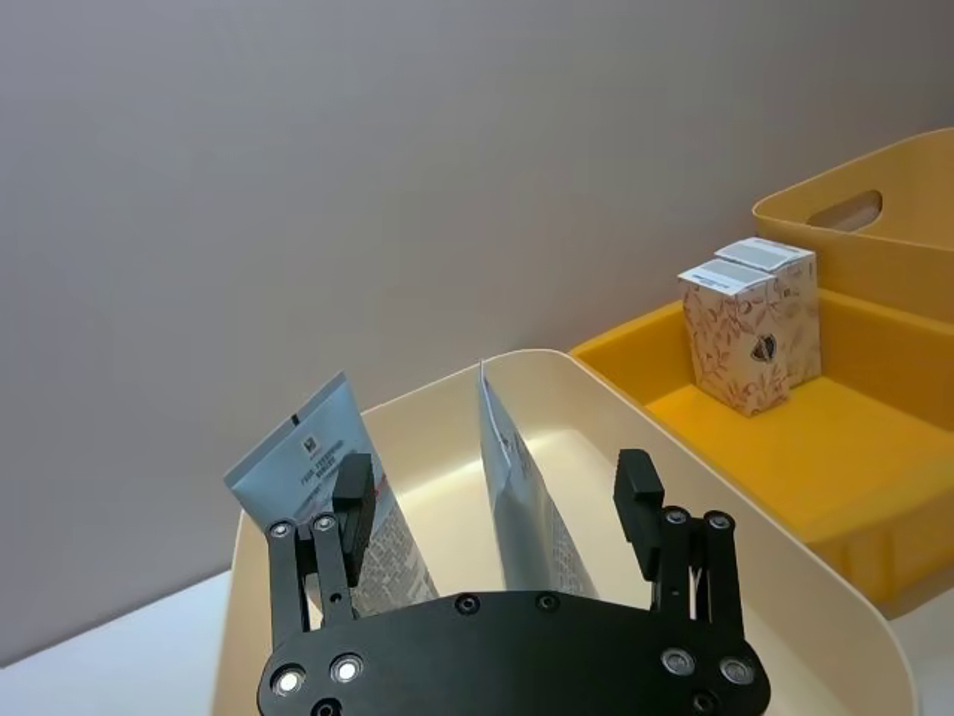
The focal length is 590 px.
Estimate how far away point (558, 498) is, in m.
0.410
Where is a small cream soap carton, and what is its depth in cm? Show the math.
Position in the image: (731, 299)
Endpoints: (725, 261), (751, 414)
Size in the image = √((751 - 725)² + (414 - 261)²) = 155 px
True size ≈ 10.9 cm
Distance = focal length × true size / size in the image = 590 × 10.9 / 155 = 41.5 cm
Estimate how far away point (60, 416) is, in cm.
39.8
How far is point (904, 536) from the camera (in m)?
0.248
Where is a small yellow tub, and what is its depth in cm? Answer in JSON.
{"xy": [850, 463], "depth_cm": 35.6}
